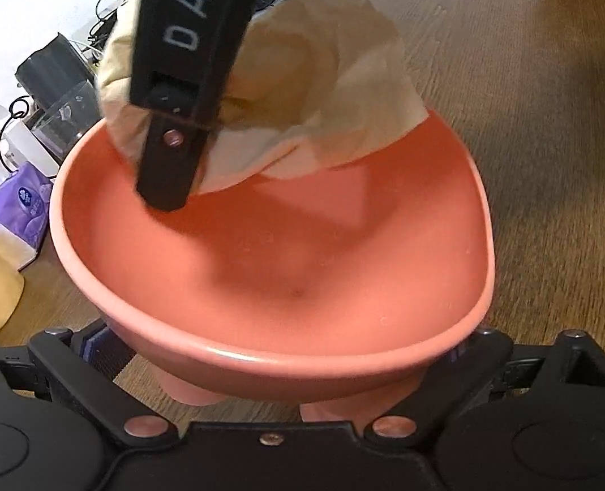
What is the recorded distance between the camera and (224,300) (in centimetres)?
14.4

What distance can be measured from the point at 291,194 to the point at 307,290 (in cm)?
4.0

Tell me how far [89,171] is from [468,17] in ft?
0.98

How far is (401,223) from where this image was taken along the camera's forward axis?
0.15 metres

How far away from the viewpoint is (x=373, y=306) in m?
0.14

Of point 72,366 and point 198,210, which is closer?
point 72,366

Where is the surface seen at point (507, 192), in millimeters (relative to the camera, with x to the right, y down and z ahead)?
(92, -22, 172)

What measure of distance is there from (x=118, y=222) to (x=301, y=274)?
2.63 inches

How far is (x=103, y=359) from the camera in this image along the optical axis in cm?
10.3

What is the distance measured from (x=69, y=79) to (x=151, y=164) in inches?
16.26

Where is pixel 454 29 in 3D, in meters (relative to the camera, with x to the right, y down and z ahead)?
(0.120, -0.161, 0.277)

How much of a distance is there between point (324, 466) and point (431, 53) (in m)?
0.29

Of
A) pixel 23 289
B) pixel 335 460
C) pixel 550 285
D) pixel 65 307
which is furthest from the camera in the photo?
pixel 23 289

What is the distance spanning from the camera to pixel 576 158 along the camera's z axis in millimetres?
161

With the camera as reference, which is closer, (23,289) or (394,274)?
(394,274)

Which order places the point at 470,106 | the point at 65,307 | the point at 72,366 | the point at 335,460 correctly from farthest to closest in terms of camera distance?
the point at 65,307 > the point at 470,106 > the point at 72,366 > the point at 335,460

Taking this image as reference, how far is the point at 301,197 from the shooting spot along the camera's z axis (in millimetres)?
166

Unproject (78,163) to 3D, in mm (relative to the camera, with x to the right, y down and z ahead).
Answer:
(-67, -24, 112)

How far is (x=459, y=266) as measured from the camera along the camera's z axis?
12.3 cm

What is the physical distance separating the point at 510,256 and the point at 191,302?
0.397 feet

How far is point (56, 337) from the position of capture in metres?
0.09

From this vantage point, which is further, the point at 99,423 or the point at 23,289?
the point at 23,289

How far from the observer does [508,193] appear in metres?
0.17
